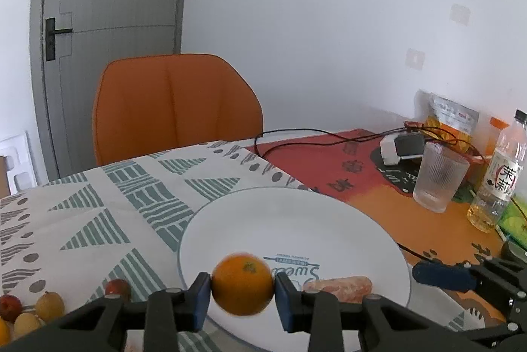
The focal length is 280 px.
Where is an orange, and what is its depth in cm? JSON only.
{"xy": [242, 279], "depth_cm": 13.9}
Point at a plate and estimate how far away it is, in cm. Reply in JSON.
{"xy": [308, 235], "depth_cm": 29.3}
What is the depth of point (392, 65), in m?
0.635
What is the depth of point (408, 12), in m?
0.523
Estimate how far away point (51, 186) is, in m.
0.346
